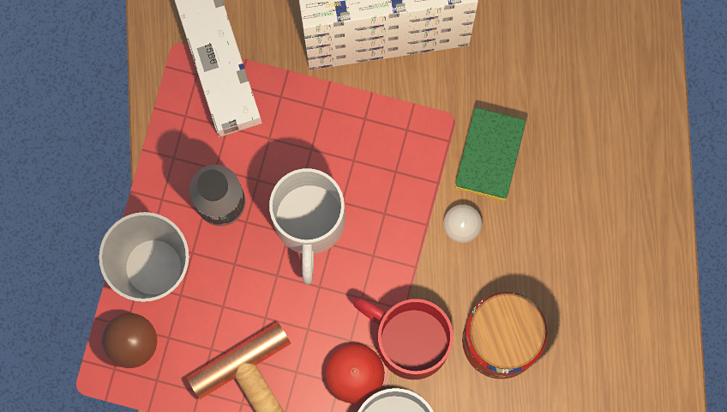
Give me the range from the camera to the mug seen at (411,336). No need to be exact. That's 2.4 m.
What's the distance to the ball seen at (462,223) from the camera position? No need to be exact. Maybe 2.4 m.
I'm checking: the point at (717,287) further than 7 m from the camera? nope
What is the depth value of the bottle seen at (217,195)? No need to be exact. 2.3 m or so.
